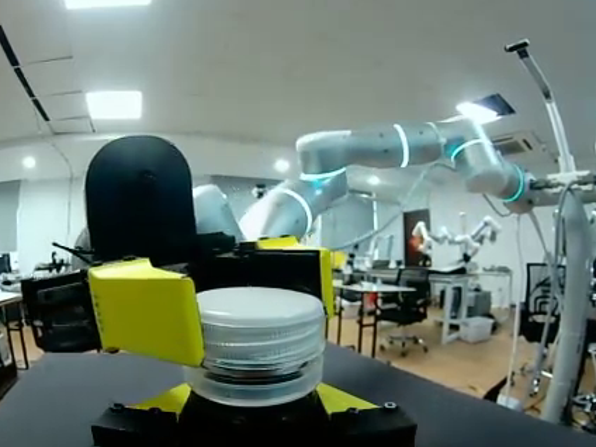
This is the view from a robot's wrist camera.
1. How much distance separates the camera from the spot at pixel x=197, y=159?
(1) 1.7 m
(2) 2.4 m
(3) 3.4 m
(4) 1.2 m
3
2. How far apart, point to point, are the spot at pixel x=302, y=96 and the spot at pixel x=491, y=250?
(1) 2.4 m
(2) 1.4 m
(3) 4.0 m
3
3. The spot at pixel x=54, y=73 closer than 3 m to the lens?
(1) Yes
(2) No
1
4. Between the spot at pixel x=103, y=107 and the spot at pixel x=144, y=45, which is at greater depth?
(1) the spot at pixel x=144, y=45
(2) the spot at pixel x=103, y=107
2
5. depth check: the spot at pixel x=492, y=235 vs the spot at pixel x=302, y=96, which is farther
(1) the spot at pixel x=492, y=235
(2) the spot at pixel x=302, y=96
1
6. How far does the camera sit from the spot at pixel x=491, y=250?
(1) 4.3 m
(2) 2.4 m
1
